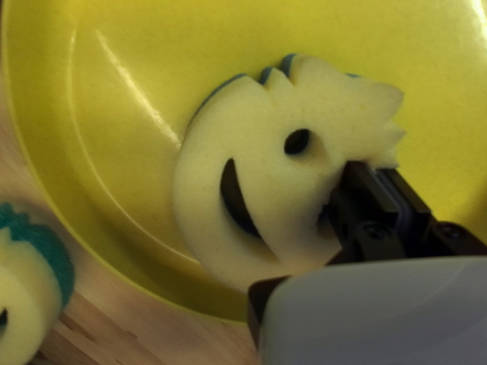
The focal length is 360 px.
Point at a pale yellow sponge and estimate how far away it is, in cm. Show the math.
Pixel: (280, 128)
Opposite edges: (207, 269), (341, 72)
Apparent span = √((341 - 207)² + (269 - 72)²) = 238 px
Real span ≈ 10.5 cm
Distance = focal length · real span / apparent span = 360 · 10.5 / 238 = 15.9 cm
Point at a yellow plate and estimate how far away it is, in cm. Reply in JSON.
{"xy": [117, 64], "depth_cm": 16.8}
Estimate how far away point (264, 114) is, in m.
0.147
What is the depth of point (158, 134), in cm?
18.0
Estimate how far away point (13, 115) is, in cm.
15.6
